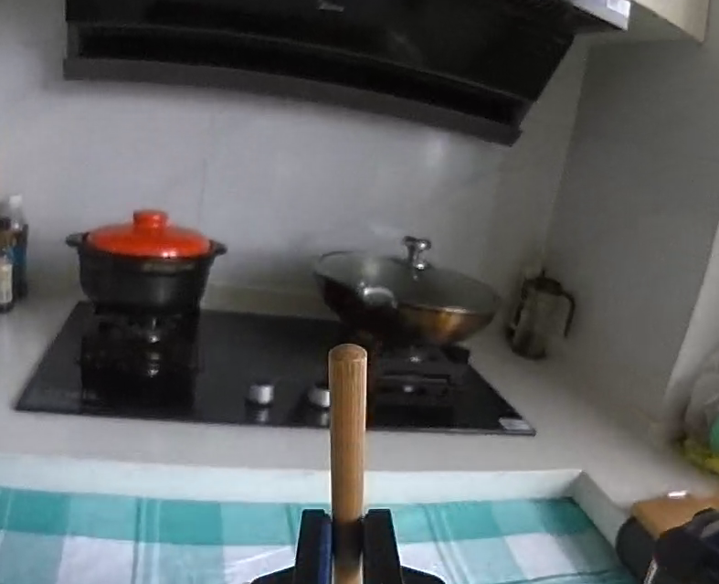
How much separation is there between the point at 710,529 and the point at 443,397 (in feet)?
2.34

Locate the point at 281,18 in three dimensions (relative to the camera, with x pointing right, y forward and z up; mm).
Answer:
(-126, 878, 470)

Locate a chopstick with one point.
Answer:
[348, 437]

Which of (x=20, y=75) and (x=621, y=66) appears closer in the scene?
(x=20, y=75)

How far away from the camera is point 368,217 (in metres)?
1.18

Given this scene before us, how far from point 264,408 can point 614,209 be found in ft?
2.65

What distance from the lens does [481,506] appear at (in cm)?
70.1

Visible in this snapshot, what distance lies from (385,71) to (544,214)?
1.717 ft

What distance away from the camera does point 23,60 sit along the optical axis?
2.954ft

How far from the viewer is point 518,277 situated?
1304 mm

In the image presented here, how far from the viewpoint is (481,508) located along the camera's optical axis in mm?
697

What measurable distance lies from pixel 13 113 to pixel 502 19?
0.93m

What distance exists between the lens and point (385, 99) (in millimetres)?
1029

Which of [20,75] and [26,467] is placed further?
[20,75]

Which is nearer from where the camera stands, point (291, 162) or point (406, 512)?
point (406, 512)

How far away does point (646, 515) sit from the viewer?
2.051 ft

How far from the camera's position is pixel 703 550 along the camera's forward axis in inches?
6.37

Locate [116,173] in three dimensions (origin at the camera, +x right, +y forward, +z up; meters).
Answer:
(-0.468, 1.019, 0.246)
